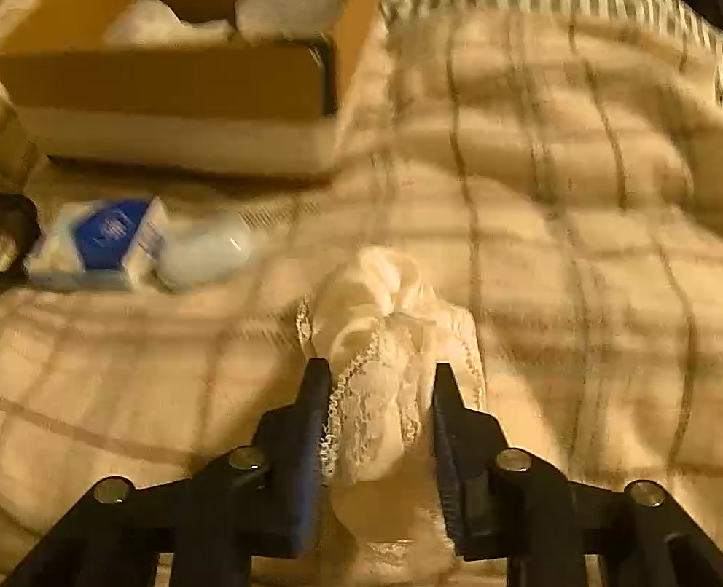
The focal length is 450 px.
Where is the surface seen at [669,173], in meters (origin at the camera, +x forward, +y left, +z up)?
(0.206, -0.175, 0.065)

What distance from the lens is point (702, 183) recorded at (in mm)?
198

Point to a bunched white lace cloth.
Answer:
(386,352)

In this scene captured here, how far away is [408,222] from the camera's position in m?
0.20

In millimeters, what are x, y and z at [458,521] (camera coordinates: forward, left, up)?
(72, -17, -41)

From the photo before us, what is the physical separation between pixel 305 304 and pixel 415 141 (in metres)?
0.15

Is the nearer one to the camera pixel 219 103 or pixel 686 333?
pixel 686 333

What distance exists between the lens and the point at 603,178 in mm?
216

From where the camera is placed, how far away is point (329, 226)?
21.5 cm

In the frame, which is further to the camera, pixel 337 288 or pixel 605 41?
pixel 605 41

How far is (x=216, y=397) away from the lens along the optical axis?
14.5cm

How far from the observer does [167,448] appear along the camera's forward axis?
136mm

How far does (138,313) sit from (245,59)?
0.399ft

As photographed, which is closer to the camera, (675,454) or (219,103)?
(675,454)

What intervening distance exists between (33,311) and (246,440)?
14.5 cm

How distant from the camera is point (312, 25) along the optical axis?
21.0cm

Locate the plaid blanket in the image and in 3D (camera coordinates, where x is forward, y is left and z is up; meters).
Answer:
(598,207), at (0.219, -0.129, 0.046)

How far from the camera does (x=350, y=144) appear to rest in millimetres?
272

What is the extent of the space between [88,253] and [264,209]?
0.10 m
